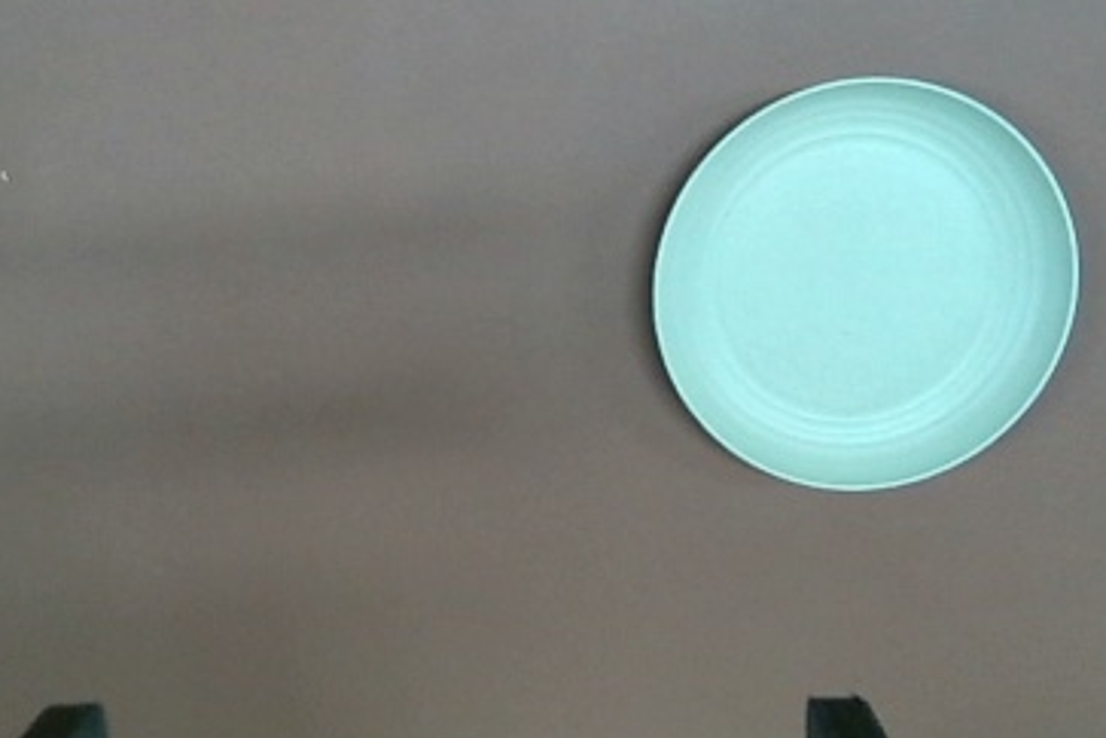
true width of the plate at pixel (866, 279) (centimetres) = 22
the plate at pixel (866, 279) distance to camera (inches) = 25
